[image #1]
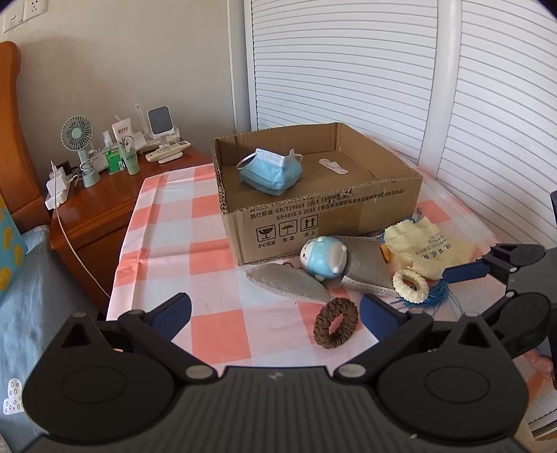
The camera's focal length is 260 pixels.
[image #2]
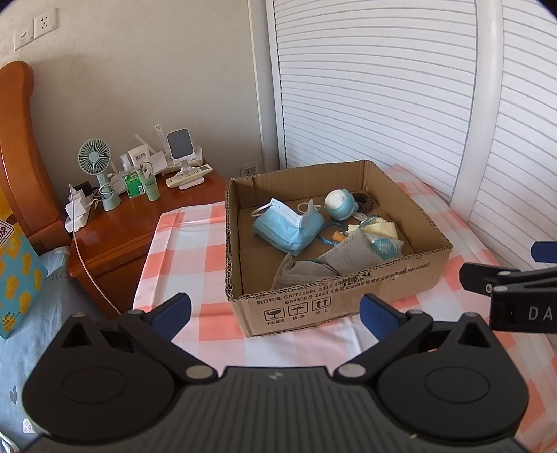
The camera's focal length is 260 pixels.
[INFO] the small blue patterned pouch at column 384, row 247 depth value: 30.5 cm
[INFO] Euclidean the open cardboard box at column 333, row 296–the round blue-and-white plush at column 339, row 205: 16.0 cm
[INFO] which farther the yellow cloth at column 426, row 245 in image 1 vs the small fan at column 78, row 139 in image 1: the small fan
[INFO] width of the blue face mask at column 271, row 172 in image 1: 6.0 cm
